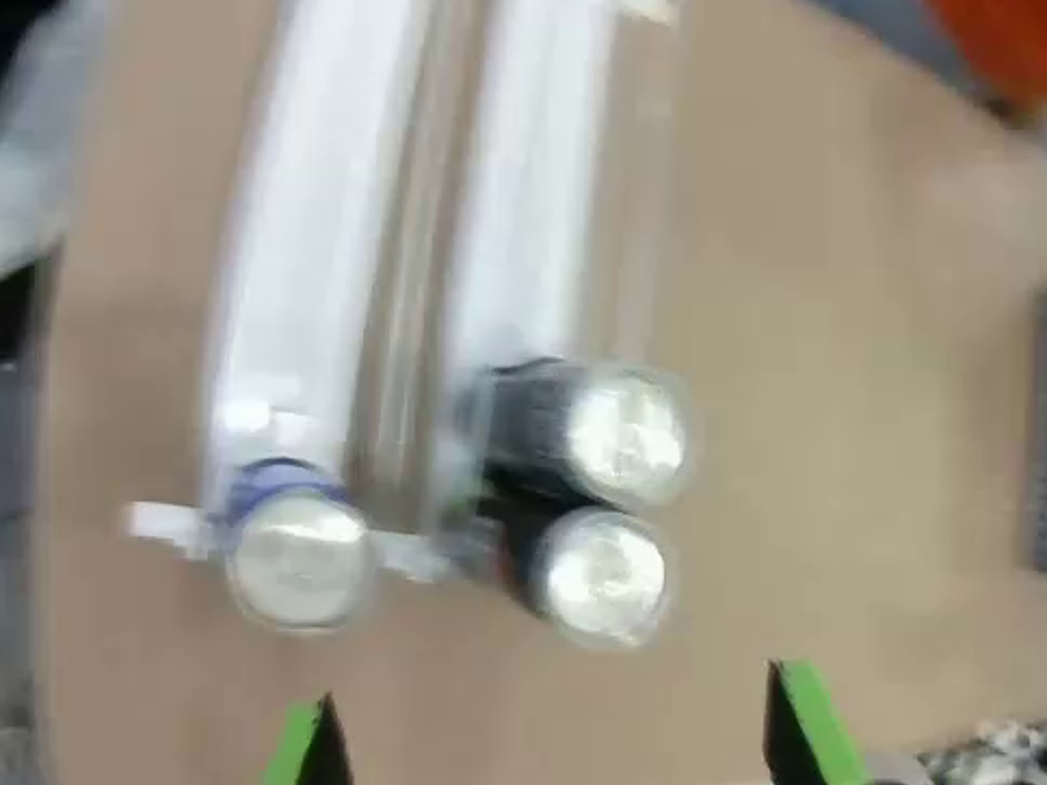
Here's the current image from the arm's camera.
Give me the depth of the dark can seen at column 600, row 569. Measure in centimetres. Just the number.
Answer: 30.0
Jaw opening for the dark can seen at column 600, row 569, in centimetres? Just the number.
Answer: 4.9
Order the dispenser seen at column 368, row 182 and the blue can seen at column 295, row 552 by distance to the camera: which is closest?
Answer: blue can
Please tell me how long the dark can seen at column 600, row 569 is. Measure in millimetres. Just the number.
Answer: 75
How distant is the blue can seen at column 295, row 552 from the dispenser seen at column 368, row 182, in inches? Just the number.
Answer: 8.7
